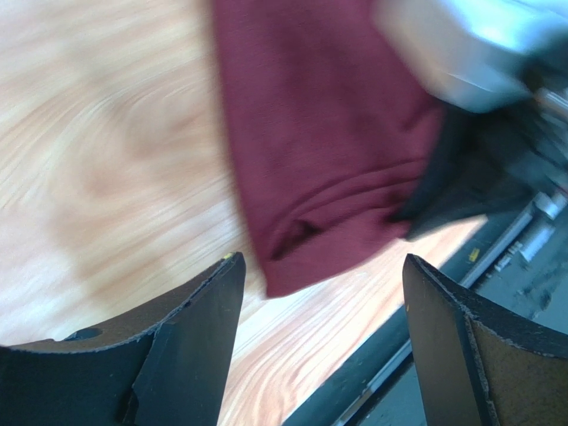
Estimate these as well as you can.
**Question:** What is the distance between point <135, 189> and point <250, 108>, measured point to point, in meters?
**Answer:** Roughly 0.076 metres in a straight line.

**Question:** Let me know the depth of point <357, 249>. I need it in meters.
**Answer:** I'd say 0.235 metres.

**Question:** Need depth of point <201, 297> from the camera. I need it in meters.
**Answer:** Estimated at 0.103 metres.

